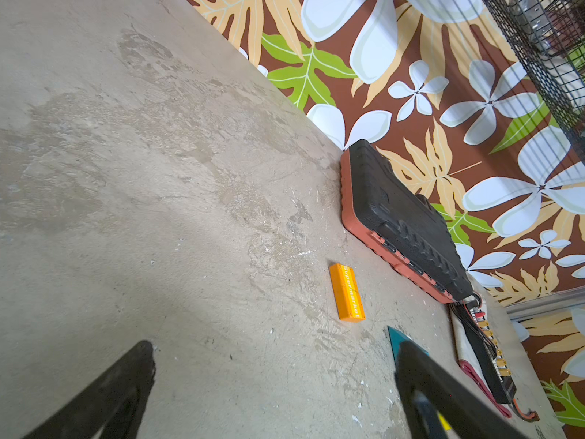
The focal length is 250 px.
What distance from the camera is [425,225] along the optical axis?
0.434m

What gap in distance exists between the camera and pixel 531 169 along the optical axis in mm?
540

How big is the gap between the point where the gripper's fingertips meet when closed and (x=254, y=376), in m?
0.107

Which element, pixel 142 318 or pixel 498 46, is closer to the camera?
pixel 142 318

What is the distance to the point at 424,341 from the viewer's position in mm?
366

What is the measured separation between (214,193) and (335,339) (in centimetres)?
18.2

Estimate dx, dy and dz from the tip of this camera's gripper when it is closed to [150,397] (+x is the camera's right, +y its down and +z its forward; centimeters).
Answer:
(-7.4, 4.5, 4.1)

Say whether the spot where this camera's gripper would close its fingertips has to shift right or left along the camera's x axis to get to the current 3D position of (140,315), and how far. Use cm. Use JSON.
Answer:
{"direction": "left", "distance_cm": 8.9}

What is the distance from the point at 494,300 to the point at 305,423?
2.545 feet

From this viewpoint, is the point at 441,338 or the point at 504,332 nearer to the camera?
the point at 441,338

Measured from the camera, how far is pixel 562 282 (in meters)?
0.720

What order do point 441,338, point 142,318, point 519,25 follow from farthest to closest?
point 441,338, point 519,25, point 142,318

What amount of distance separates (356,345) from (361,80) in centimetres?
43.3

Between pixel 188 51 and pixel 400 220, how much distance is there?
0.371 meters

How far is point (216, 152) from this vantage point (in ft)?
0.877

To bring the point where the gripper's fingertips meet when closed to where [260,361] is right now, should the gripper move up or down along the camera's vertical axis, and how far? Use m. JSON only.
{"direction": "down", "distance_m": 0.052}

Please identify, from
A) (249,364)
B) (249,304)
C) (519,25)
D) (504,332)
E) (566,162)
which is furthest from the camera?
(504,332)

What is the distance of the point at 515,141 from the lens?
20.08 inches

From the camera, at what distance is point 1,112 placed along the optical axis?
14.8 cm

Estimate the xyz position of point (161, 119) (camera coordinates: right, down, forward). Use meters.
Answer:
(-0.133, -0.094, 0.238)

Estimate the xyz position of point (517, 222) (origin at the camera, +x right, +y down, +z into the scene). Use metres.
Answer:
(0.530, 0.005, 0.624)

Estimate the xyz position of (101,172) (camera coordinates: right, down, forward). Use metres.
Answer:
(-0.144, -0.033, 0.174)

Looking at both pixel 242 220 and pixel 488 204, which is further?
pixel 488 204

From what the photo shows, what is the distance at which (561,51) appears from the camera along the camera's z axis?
31.0 centimetres

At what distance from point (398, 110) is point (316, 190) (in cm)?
27.1

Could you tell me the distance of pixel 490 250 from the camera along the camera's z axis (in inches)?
27.09

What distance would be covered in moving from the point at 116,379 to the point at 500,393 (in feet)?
1.777
